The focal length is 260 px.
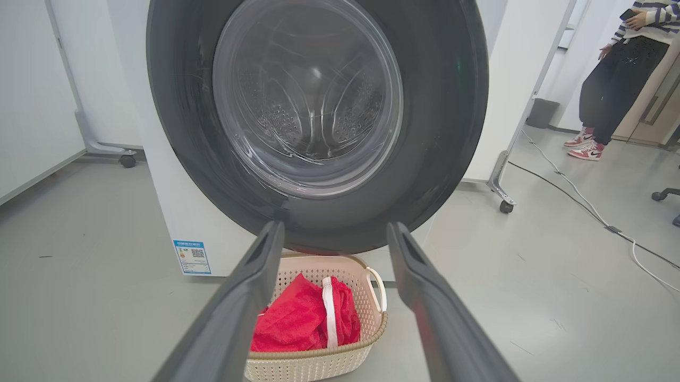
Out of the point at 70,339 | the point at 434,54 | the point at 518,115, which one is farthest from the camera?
the point at 518,115

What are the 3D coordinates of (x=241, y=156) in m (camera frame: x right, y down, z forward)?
(-0.172, -0.081, 0.448)

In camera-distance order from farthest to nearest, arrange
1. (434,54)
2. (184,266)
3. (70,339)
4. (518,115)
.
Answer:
(518,115) > (184,266) > (70,339) > (434,54)

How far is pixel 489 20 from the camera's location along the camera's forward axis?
0.37 meters

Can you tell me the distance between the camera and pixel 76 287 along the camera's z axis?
477mm

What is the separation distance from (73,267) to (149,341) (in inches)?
10.11

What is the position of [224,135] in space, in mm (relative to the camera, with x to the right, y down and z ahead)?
(-194, -113, 430)

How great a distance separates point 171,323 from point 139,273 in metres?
0.15

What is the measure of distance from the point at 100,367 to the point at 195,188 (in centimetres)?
32.5

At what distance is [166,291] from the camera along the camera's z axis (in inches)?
20.67

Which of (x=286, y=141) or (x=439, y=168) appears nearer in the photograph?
(x=439, y=168)

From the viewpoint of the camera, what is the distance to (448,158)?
31.4 centimetres

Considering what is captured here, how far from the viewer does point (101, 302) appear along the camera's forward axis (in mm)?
469

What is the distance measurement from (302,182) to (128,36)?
32.0 cm

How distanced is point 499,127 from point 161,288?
1.14 m

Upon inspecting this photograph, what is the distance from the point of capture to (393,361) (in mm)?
518

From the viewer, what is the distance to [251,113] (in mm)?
434

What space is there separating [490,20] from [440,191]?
0.27 metres

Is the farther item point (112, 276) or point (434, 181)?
point (112, 276)

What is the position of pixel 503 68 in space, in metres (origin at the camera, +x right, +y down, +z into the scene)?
(0.543, -0.450, 0.846)

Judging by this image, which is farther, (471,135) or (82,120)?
(82,120)

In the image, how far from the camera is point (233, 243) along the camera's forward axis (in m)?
0.55

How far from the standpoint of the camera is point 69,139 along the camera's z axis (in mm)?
933
